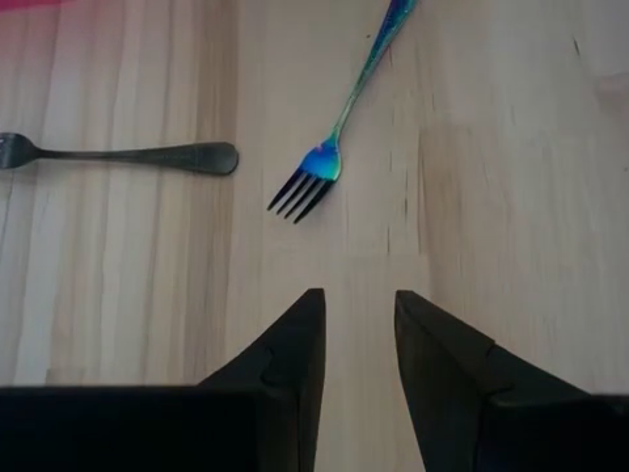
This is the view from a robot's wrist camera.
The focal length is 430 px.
- Need the closer of the surface at (536, 87) and the surface at (214, 32) to the camera.
- the surface at (536, 87)
- Which is nearest the camera out of the surface at (240, 366) and the surface at (524, 316)?
- the surface at (240, 366)
- camera to the surface at (450, 252) distance pls
Use meters.
- around 0.222 m
